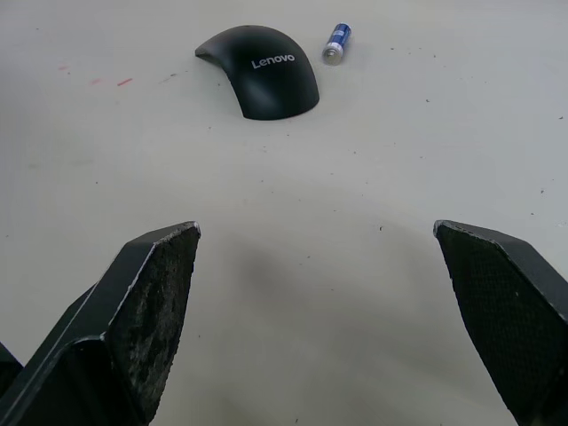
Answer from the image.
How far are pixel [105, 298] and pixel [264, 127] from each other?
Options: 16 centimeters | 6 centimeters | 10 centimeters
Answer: 16 centimeters
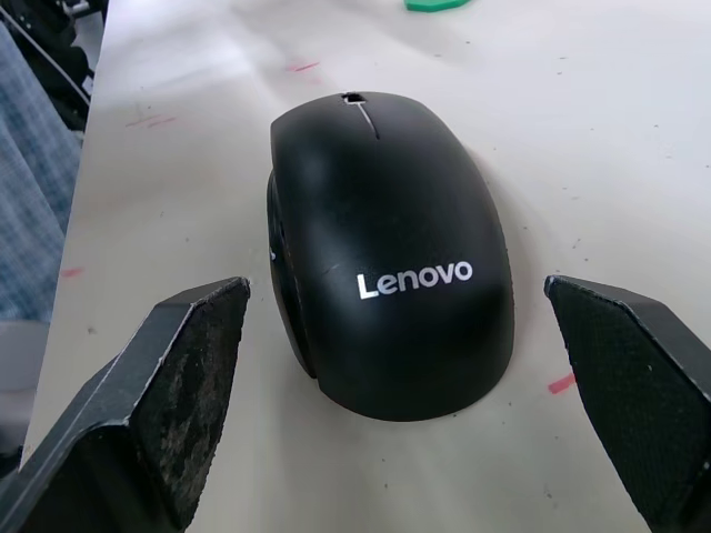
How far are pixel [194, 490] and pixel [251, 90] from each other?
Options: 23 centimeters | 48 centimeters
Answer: 23 centimeters
